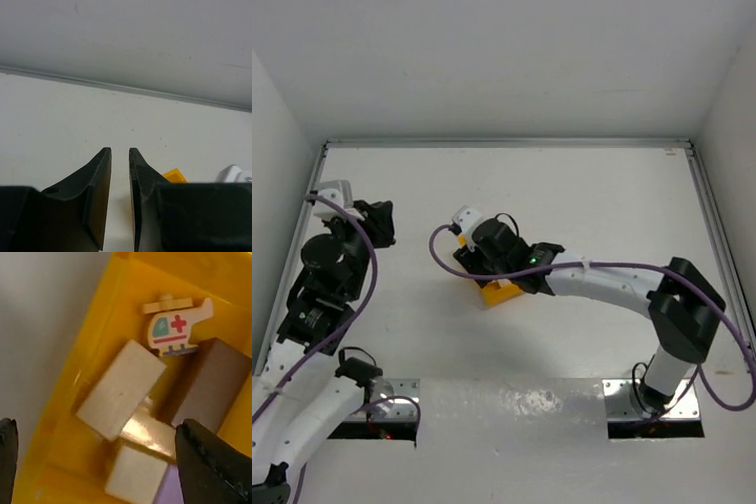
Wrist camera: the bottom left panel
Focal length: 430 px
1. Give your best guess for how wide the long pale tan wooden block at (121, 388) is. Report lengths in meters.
I'd estimate 0.029m.
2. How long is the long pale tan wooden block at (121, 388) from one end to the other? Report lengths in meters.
Somewhere around 0.058m.
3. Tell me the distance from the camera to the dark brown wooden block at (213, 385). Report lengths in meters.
Somewhere near 0.251m.
